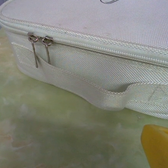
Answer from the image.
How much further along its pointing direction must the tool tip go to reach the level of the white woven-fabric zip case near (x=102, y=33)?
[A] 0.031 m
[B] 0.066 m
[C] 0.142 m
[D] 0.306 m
B
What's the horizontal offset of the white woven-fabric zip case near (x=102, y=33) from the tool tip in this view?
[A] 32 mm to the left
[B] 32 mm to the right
B
